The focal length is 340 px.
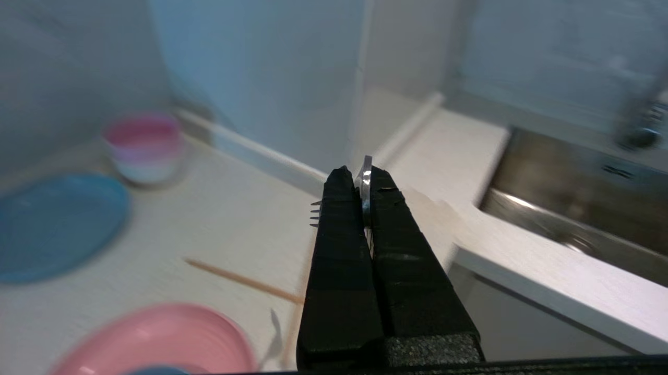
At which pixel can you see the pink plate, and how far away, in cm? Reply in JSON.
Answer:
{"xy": [156, 338], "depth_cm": 38.1}

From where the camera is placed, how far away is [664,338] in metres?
0.419

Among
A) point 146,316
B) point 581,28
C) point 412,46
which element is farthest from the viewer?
point 581,28

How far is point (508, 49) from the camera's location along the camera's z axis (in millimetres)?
923

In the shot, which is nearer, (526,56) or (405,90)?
(405,90)

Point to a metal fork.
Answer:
(367,188)

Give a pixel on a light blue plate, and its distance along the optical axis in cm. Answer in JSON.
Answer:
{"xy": [51, 223], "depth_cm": 51.8}

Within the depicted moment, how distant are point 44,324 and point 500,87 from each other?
3.651 ft

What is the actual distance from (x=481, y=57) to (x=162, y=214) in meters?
0.926

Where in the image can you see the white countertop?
(245,219)

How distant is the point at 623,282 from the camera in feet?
1.558

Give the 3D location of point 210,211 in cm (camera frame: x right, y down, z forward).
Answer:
(-20.2, 3.3, 55.9)

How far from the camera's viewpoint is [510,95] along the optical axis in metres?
0.982

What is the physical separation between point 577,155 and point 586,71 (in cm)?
22.4

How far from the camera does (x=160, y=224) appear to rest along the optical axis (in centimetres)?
53.3

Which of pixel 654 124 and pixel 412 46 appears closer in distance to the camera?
pixel 412 46

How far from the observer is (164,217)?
543 millimetres

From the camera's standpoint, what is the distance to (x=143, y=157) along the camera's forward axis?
21.64 inches

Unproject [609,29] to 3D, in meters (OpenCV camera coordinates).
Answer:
(0.653, -0.380, 0.789)

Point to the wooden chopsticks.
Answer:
[235,278]

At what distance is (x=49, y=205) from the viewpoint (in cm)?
54.3

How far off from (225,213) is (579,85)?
938 millimetres
